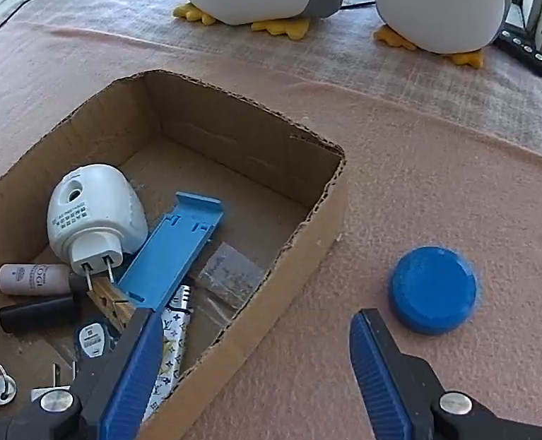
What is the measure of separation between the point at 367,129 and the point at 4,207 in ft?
0.830

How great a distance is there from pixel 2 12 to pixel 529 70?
69.8 centimetres

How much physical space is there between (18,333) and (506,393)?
283mm

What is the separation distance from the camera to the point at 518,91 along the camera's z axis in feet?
1.074

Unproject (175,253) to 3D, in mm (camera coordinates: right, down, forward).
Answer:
(-53, 19, 241)

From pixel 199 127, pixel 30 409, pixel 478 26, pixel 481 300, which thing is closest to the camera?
pixel 30 409

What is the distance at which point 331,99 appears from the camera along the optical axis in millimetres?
328

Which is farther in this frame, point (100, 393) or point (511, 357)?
point (511, 357)

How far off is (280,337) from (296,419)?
46 millimetres

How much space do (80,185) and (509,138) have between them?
0.303 metres

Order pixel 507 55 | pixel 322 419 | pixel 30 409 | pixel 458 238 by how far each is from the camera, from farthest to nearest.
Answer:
pixel 507 55
pixel 458 238
pixel 322 419
pixel 30 409

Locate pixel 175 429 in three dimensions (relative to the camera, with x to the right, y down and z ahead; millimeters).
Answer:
(-42, 95, 178)

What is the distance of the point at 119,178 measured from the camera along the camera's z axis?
0.241m

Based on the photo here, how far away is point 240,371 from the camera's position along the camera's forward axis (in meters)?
0.218

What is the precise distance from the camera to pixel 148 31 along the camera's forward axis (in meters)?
0.421

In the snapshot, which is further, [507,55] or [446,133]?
[507,55]

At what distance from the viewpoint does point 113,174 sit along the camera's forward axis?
240 millimetres

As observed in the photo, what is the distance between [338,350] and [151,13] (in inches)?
16.36

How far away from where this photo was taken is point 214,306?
0.762ft

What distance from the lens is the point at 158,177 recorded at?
291mm

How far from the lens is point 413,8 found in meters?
0.327

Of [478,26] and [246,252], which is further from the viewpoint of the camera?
[478,26]

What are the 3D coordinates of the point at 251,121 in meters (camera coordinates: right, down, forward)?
(-0.011, -0.056, 0.247)
